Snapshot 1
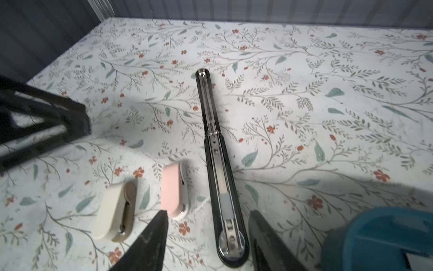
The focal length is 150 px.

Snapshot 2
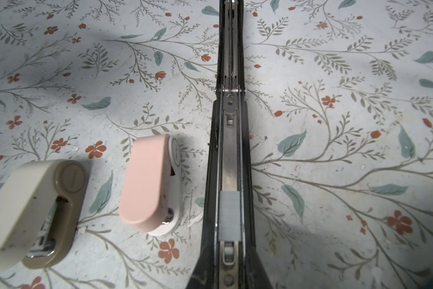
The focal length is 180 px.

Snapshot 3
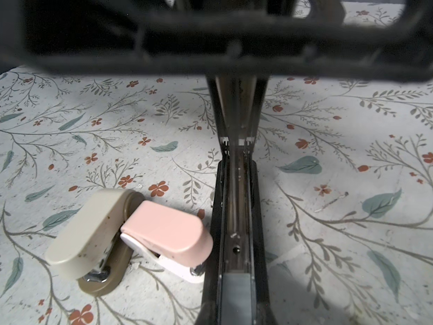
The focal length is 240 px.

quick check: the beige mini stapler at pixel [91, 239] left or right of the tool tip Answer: It's left for the beige mini stapler at pixel [91, 239].
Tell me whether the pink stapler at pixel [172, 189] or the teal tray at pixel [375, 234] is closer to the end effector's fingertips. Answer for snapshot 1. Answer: That would be the pink stapler.
